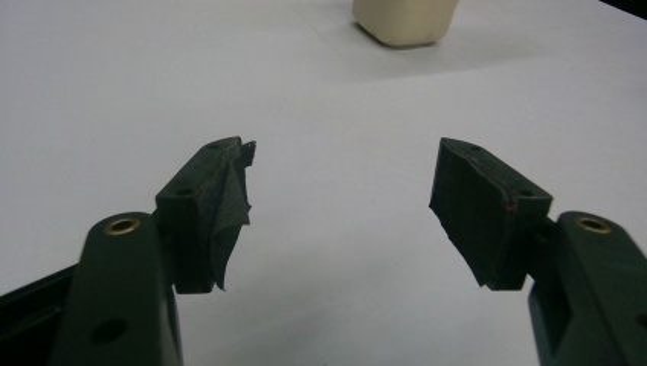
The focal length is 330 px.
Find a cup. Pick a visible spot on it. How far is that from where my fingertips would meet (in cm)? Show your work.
Where the fingertips would meet: at (338, 168), depth ~ 10.8 cm
Cup: at (405, 19), depth ~ 29.3 cm
Ahead = object depth - fingertip depth = 29.3 - 10.8 = 18.5 cm
Right of the fingertips ~ 6.8 cm
Down from the fingertips ~ -14.1 cm
Distance = sqrt(ahead**2 + right**2 + down**2) = sqrt(18.5**2 + 6.8**2 + (-14.1)**2) = 24.2 cm
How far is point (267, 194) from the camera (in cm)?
17.4
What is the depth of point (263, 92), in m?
0.240
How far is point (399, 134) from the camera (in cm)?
22.4
